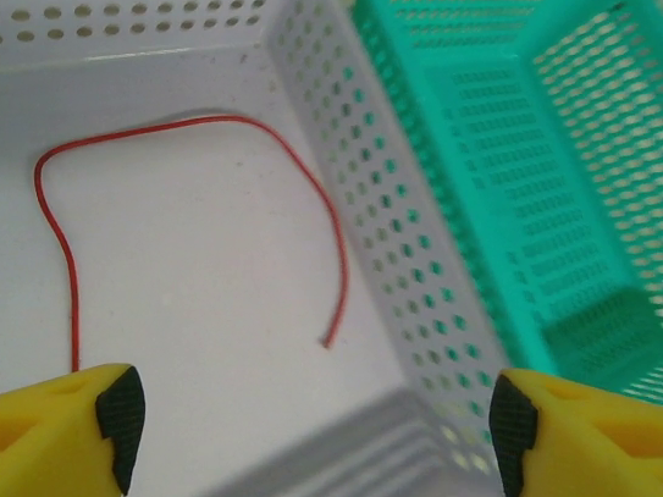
1. whats the distance to the teal basket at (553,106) from the gripper fingers
No need to be exact.
~0.41 m
